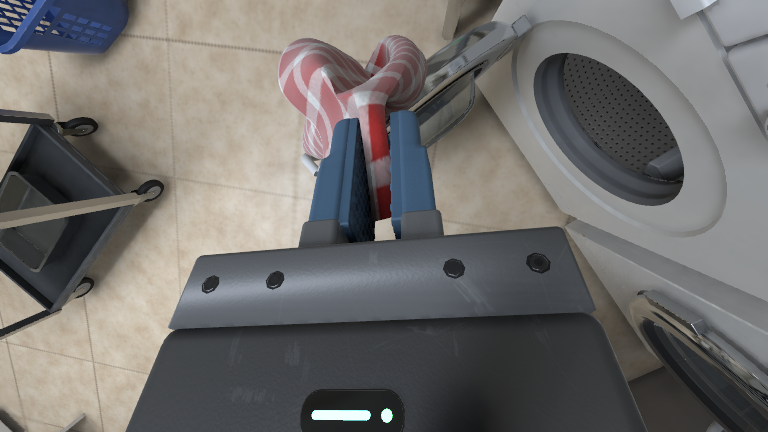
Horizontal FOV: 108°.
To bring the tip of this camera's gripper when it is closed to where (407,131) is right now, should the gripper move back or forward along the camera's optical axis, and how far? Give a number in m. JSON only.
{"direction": "back", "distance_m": 0.026}

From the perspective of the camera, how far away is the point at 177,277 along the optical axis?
1262mm

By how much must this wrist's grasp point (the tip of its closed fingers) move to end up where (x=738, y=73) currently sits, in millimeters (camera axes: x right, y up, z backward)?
(322, 99, -126)

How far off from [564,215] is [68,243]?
75.22 inches

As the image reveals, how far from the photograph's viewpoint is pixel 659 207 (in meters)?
0.502

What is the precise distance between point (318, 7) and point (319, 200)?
1.121 meters

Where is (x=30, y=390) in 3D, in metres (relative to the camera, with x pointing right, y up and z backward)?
(-1.958, -0.966, -1.550)

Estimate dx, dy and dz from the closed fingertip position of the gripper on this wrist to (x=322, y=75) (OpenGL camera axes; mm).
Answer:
(-30, 40, -13)

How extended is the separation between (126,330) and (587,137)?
202.6 centimetres

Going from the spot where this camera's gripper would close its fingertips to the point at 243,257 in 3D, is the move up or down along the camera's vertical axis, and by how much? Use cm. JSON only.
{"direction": "down", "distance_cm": 4.1}

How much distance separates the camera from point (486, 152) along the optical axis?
98.6cm

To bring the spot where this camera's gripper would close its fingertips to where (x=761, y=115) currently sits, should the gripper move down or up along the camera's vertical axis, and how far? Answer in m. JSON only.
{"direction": "up", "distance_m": 0.063}

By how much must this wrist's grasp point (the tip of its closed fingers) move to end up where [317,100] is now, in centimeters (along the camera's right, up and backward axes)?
(-3.8, 3.7, -3.6)

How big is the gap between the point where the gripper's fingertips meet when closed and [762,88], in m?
0.362

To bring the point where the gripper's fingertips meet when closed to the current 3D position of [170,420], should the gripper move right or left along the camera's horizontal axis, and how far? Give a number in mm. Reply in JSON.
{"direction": "left", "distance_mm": 41}

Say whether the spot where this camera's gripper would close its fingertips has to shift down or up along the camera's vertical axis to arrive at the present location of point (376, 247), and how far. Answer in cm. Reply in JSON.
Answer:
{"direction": "down", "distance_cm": 3.8}

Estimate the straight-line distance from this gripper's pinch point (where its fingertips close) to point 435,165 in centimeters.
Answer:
92.1

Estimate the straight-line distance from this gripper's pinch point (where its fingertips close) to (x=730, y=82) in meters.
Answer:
0.374

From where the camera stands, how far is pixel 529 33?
510mm

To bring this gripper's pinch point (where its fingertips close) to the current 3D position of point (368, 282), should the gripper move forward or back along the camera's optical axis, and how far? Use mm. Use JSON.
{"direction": "back", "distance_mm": 63}
